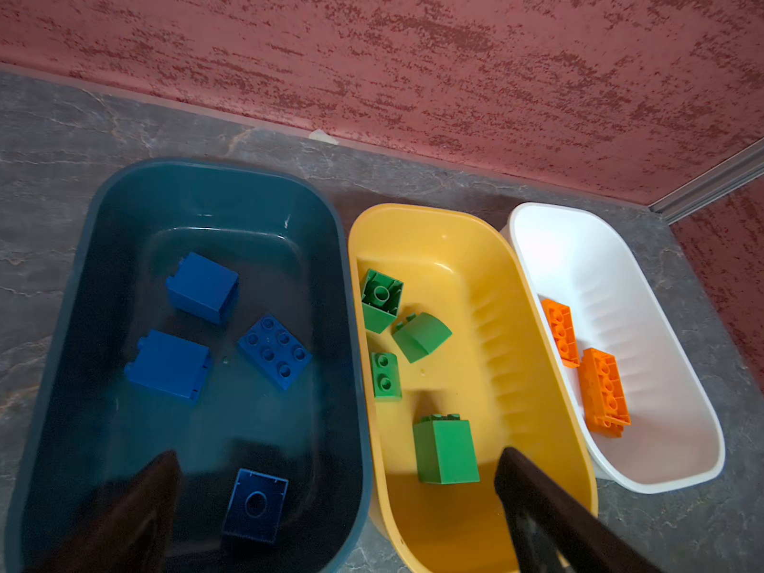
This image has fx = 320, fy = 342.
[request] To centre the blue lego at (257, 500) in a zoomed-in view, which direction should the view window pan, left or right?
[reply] left
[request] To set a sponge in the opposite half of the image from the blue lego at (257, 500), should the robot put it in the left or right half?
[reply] right
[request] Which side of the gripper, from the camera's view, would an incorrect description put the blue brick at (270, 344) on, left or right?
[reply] right
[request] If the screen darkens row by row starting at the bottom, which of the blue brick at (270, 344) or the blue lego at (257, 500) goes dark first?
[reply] the blue lego
